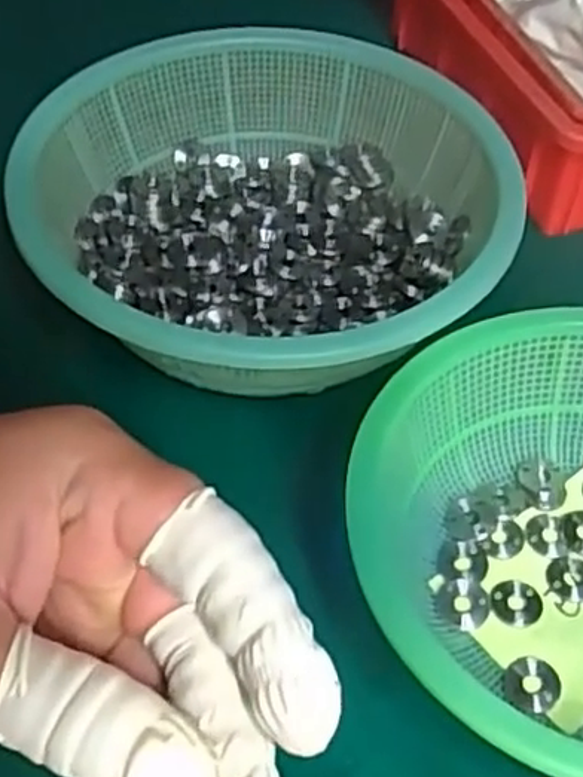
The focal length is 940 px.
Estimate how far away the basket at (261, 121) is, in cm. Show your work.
Endpoints: (4, 212), (525, 212)
Real size: about 20.7 cm
Apparent size = 525 - 4 = 521 px
Distance = focal length * real size / apparent size = 940 * 20.7 / 521 = 37.3 cm
